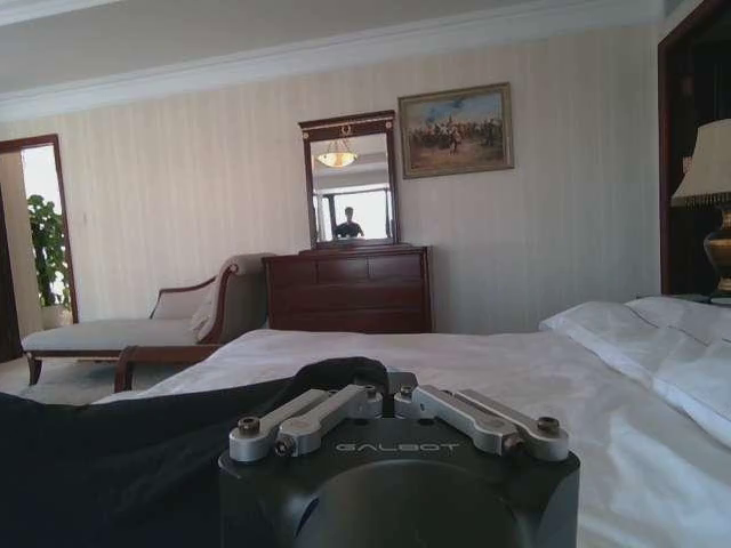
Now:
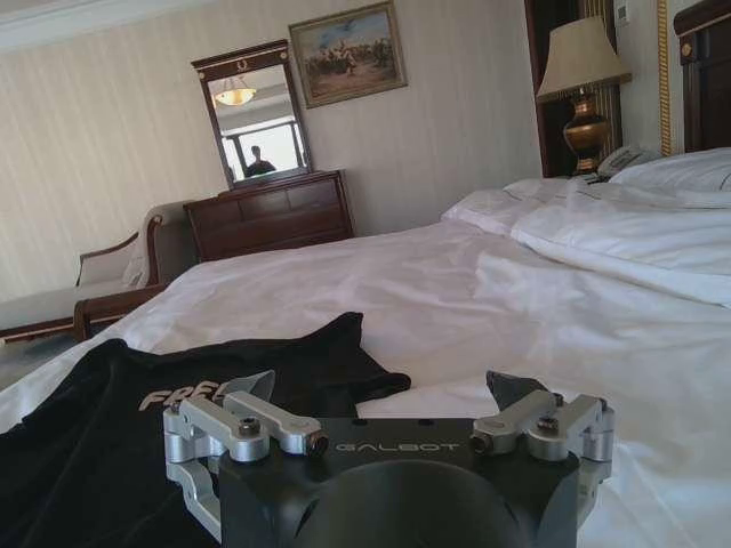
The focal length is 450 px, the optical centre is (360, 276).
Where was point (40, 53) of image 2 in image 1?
[169, 102]
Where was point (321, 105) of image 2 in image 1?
[418, 177]
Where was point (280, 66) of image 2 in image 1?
[383, 135]
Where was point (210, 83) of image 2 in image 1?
[313, 144]
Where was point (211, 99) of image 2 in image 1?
[311, 159]
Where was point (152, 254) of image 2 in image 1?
[221, 302]
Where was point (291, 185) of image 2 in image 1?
[374, 254]
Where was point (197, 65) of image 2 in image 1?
[303, 126]
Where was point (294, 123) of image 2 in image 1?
[388, 191]
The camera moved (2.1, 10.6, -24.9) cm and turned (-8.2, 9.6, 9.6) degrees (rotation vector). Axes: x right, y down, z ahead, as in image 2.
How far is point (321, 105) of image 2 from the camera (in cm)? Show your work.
Match in image 1: (418, 177)
Lens distortion: small
With the camera's turn undone = (418, 177) rotated by (8.2, -9.6, -9.6) degrees = (320, 105)
Disparity in x = 320 - 321 = -1 px, too small to triangulate
Estimated depth ~ 349.9 cm
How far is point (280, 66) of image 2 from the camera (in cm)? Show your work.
Match in image 1: (383, 135)
Lens distortion: small
With the camera's turn undone = (383, 135) rotated by (8.2, -9.6, -9.6) degrees = (275, 63)
Disparity in x = 275 - 280 = -5 px, too small to triangulate
Estimated depth ~ 339.8 cm
